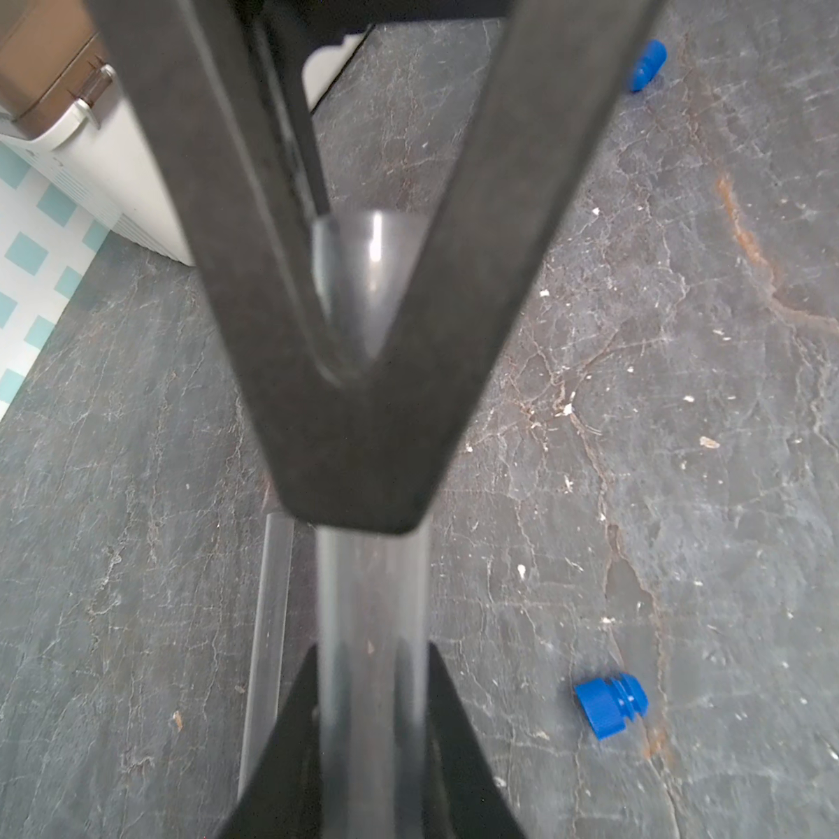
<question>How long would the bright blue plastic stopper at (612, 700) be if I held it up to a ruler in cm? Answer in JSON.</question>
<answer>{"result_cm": 2.0}</answer>
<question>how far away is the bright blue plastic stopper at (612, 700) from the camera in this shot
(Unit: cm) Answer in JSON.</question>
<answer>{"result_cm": 15.8}</answer>
